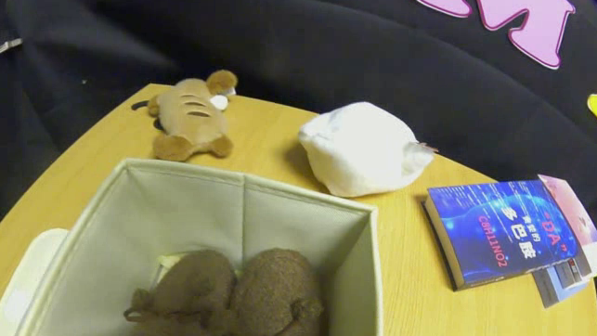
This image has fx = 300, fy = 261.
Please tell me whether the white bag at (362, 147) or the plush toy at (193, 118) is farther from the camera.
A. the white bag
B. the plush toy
B
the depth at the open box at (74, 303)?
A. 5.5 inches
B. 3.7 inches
A
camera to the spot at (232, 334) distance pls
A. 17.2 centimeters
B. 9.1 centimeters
A
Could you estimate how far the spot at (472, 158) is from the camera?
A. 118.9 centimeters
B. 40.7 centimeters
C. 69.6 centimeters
C
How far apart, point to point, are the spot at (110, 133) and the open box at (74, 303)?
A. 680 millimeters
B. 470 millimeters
B
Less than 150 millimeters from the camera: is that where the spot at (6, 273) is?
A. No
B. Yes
A
